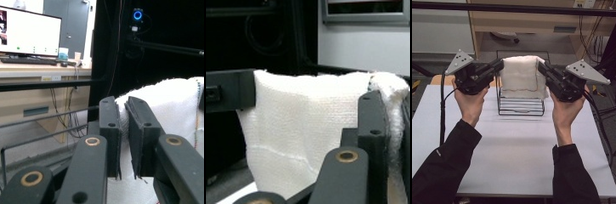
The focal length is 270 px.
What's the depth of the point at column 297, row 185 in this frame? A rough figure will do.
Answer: ~0.2 m
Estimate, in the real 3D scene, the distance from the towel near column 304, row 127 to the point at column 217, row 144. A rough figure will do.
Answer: ~1.7 m
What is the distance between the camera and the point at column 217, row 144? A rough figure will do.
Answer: ~1.7 m
